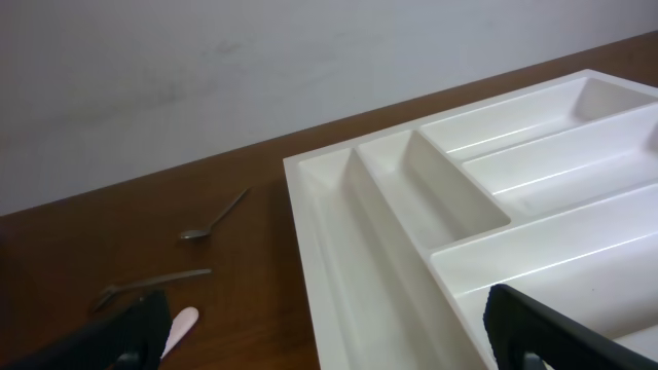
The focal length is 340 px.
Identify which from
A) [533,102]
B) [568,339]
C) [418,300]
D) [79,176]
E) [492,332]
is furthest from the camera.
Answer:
[79,176]

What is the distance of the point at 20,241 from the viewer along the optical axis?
1.688 ft

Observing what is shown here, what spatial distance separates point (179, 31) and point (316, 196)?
340 millimetres

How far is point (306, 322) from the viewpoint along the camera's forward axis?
0.286m

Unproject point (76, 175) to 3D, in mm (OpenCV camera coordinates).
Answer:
(-454, -19, 590)

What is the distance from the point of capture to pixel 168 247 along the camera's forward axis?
417mm

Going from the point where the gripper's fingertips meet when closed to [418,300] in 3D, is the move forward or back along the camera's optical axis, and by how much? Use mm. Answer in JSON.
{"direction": "forward", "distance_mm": 170}

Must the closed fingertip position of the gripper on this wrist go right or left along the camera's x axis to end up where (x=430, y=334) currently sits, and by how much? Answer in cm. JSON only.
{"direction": "right", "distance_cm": 7.6}

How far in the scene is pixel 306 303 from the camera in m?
0.302

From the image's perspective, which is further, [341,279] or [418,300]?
[341,279]

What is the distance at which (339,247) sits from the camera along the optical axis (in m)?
0.353

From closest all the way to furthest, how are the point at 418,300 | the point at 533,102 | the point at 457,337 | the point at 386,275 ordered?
the point at 457,337 → the point at 418,300 → the point at 386,275 → the point at 533,102

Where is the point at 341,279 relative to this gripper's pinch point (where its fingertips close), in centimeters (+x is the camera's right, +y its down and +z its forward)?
(1.1, 5.4, 22.1)

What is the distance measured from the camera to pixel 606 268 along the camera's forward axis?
0.877 ft

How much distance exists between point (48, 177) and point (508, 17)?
863 mm

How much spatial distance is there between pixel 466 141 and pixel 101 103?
1.877 feet

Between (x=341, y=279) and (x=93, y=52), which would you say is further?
(x=93, y=52)

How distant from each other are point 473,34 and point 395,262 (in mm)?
485

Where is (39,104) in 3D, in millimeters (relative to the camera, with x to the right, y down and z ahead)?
(-462, -130, 524)

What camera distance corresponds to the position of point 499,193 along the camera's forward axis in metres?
0.372

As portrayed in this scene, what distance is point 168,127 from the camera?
1.894 feet

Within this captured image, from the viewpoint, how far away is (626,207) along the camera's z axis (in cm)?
26.9

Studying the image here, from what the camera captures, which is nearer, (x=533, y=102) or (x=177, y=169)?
(x=533, y=102)

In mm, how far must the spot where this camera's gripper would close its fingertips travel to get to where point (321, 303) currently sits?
140

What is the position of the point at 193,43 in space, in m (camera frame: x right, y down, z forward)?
(-0.214, -0.223, 0.519)

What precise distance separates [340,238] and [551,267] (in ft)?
0.638

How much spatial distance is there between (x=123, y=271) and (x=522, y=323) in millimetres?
438
